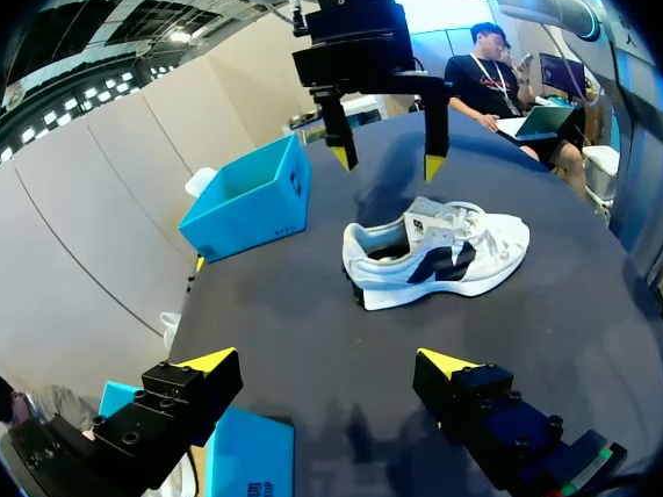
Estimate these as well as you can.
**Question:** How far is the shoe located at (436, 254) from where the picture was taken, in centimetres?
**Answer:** 28.3 cm

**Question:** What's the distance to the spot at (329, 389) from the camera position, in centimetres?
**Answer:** 28.4 cm

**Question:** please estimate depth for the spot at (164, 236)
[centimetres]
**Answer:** 175.1 cm

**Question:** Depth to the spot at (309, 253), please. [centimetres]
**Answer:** 49.5 cm

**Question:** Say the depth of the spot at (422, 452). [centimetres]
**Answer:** 18.7 cm

